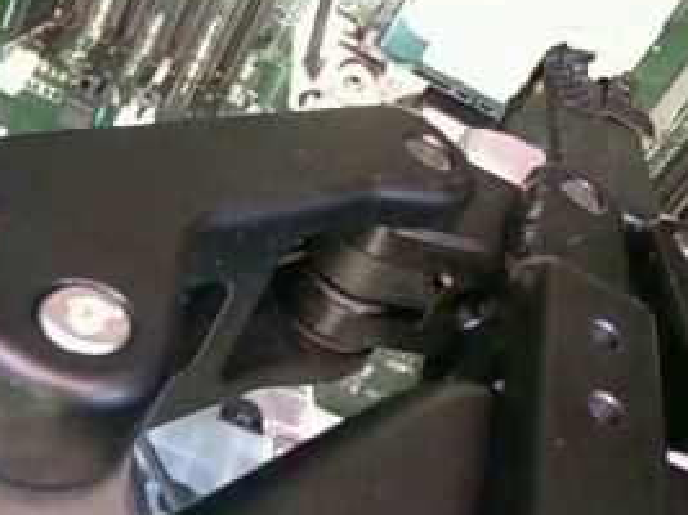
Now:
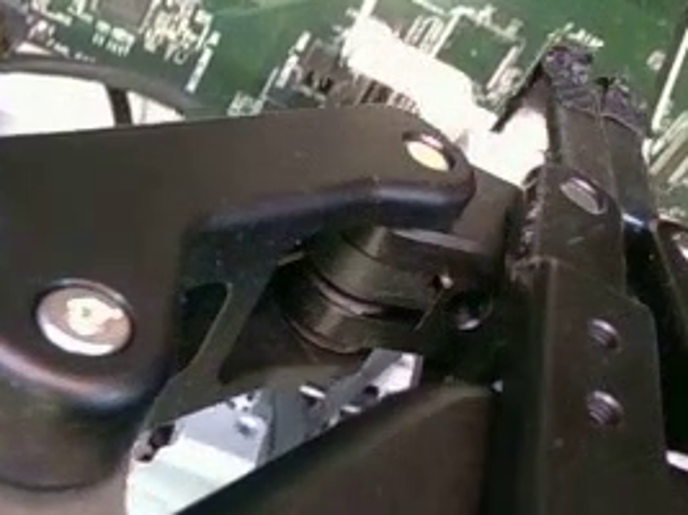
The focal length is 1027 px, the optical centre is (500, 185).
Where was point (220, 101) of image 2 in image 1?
hidden
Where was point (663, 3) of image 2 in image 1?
hidden
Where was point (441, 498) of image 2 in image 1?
on the gripper
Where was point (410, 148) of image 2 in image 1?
on the gripper
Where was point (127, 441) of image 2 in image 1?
on the gripper
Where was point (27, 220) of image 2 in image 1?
on the gripper
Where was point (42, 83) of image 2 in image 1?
out of view
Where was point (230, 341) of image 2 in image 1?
on the gripper
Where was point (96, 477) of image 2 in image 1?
on the gripper
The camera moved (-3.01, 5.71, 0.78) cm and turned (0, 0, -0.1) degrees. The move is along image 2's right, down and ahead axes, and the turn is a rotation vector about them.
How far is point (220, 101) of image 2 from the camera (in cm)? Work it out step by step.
Match in image 1: hidden, so can't triangulate
Depth by eye ≈ 24.4 cm
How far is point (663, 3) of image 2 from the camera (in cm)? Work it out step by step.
Match in image 1: hidden, so can't triangulate
Depth by eye ≈ 22.8 cm
